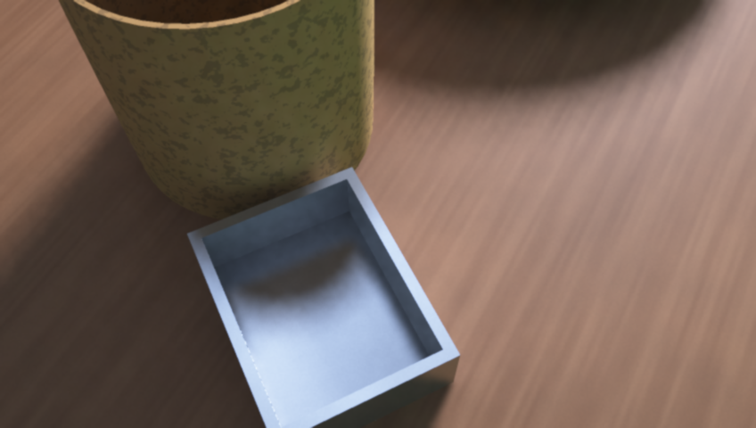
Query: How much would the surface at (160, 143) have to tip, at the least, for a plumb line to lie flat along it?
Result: roughly 1 deg
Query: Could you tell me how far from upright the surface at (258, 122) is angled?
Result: roughly 0 deg
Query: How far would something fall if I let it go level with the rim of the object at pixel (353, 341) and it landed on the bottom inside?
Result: roughly 24 mm
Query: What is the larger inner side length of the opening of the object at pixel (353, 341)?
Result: roughly 77 mm
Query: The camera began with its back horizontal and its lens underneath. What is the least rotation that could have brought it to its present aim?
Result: roughly 31 deg
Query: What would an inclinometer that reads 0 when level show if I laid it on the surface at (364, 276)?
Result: roughly 0 deg
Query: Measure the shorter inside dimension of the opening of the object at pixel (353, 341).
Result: roughly 59 mm
